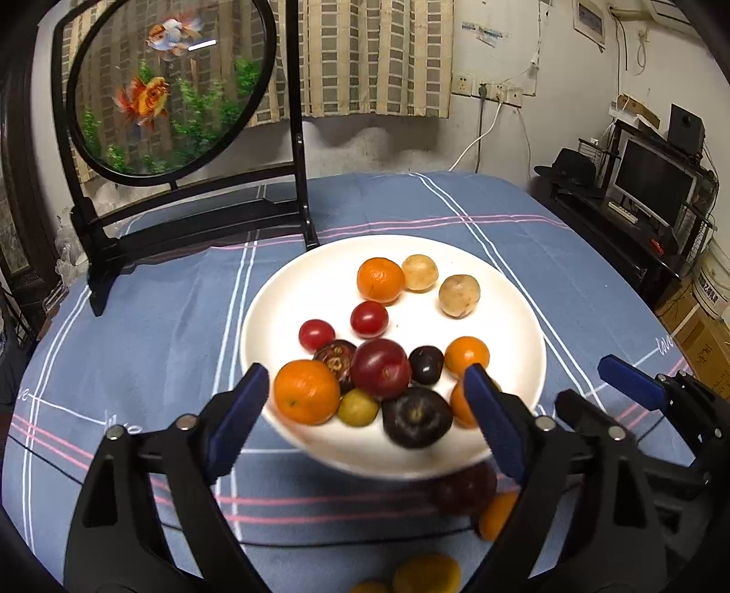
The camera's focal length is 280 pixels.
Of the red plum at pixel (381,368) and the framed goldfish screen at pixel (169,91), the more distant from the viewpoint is the framed goldfish screen.
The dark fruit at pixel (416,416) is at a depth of 16.2 centimetres.
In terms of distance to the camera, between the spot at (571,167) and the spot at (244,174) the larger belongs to the spot at (571,167).
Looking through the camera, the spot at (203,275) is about 31.0 centimetres away.
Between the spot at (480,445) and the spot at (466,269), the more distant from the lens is the spot at (466,269).
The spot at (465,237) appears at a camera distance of 34.7 centimetres.
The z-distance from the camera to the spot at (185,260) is 33.5 centimetres.
